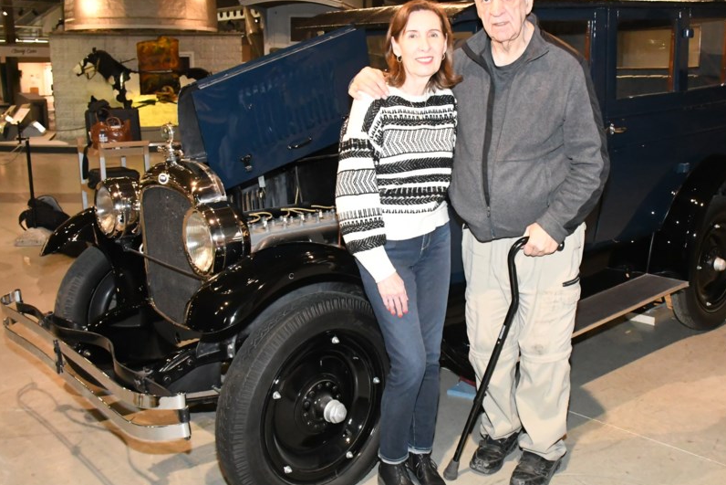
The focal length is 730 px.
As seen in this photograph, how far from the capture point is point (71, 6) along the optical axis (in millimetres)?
6442

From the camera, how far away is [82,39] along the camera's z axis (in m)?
15.7

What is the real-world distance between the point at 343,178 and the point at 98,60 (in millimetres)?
13911

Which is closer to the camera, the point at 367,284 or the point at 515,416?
the point at 367,284

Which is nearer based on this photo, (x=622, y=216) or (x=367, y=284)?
(x=367, y=284)

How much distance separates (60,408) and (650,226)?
3133 mm

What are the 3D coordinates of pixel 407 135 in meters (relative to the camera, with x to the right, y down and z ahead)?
(0.14, -0.33, 2.25)

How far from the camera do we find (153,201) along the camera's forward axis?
2873 millimetres

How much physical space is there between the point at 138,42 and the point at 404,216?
49.1 feet

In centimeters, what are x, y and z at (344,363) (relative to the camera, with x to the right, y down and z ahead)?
(-7, 45, 271)

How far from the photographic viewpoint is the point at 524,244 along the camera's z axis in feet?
8.05

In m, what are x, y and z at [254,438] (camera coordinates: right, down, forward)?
(-0.36, 0.65, 2.42)

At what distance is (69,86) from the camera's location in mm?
15778

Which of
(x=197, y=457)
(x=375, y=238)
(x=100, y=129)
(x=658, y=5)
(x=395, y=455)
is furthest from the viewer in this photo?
(x=100, y=129)

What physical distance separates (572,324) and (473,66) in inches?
39.7

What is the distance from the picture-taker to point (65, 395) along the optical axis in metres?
3.69

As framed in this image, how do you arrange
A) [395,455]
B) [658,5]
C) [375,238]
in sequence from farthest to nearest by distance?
[658,5]
[395,455]
[375,238]

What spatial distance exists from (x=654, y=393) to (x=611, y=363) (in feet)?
1.26

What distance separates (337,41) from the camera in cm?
285

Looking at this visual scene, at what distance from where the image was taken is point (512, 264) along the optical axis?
2510 mm

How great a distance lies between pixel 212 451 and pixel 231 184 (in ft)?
3.85

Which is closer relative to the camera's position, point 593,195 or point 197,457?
point 593,195

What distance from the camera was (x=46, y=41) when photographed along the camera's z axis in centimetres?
2896
